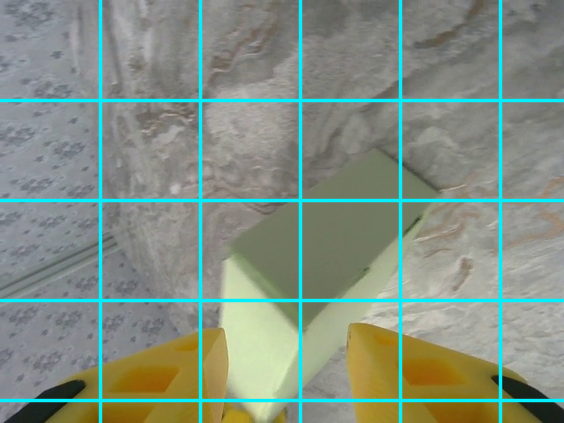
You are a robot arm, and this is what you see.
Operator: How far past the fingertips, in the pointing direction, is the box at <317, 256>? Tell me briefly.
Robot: Around 39 mm forward.
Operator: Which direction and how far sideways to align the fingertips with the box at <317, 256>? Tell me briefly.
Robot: For the box at <317, 256>: 12 mm right.
